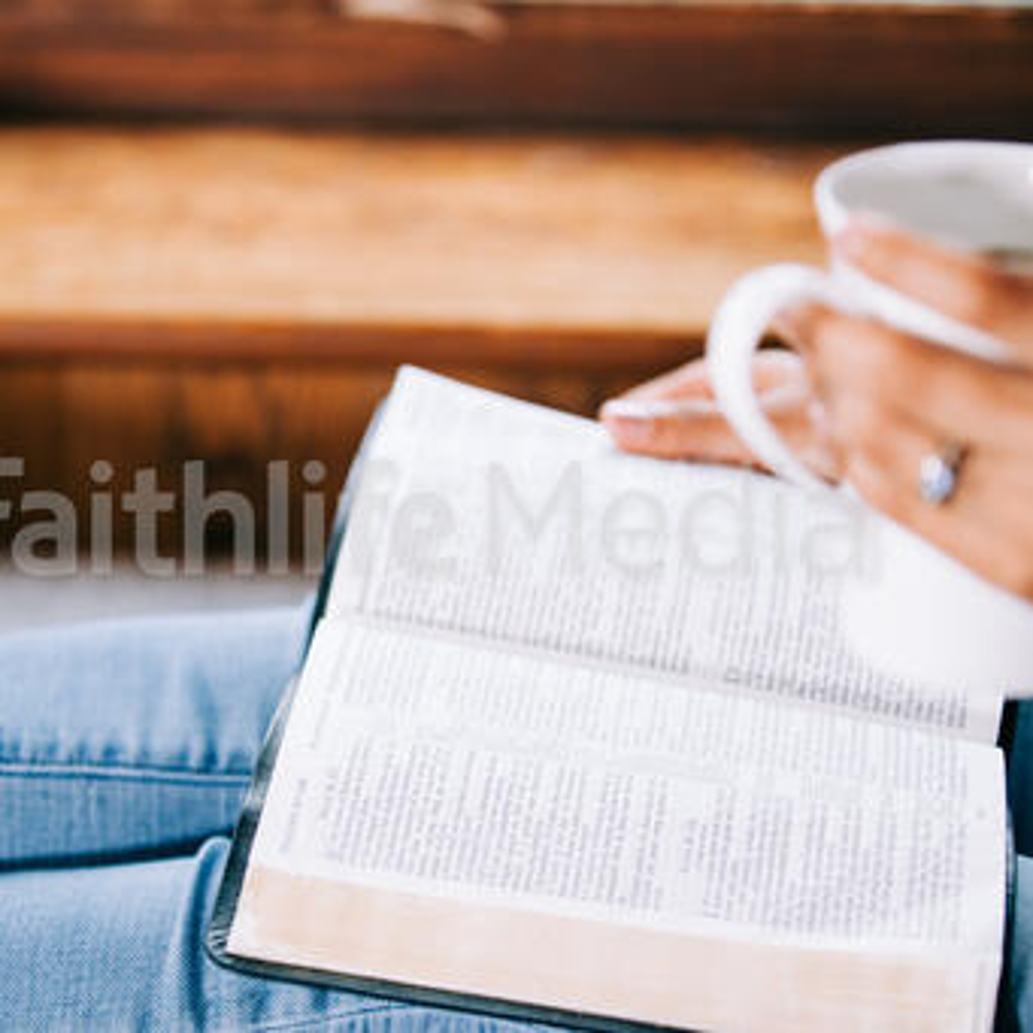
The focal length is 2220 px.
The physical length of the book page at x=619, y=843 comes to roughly 208 millimeters.
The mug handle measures 35 millimeters across.
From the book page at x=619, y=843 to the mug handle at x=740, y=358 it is 149 millimeters.
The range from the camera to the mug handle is 559 millimeters.
